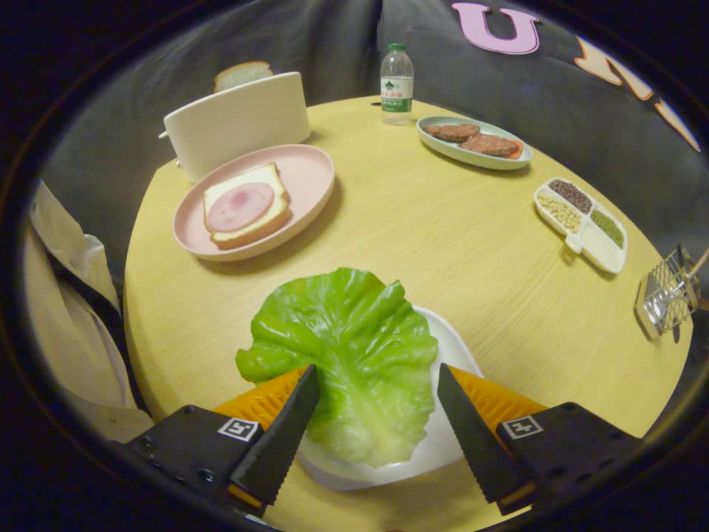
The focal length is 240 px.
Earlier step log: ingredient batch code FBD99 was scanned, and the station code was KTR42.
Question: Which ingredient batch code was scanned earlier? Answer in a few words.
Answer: Batch code FBD99

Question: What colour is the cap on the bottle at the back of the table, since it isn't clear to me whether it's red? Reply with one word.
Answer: Green

Question: I need to know: is the green lettuce leaf at (349,347) over 9 centimetres from the camera?
Answer: Yes

Question: In this picture, how far from the camera is the pale green dish at (475,159)? Roughly is fine. Write numbers in words.
Answer: Twenty-eight centimetres

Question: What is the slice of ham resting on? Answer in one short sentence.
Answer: The ham is on a slice of bread on the pink plate.

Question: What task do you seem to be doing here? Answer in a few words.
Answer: Making a sandwich

Question: distance camera the white tray at (453,347)
Roughly is fine. Write numbers in words.
Answer: Sixteen centimetres

Question: How far does the camera sit from the spot at (308,224)? Roughly is fine. Write numbers in words.
Answer: Twenty-six centimetres

